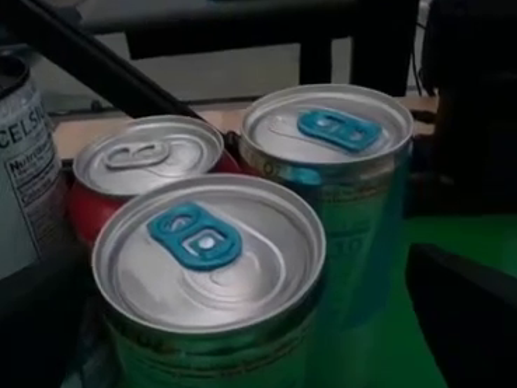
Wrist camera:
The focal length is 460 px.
Query: After rotating the image 180 degrees, does the red can at pixel (164,149) appear to the left of the teal can at pixel (325,132)?
Result: No.
Query: For someone standing across from the camera and looking straight back at it, is the teal can at pixel (325,132) to the right or left of the red can at pixel (164,149)?
Result: Left.
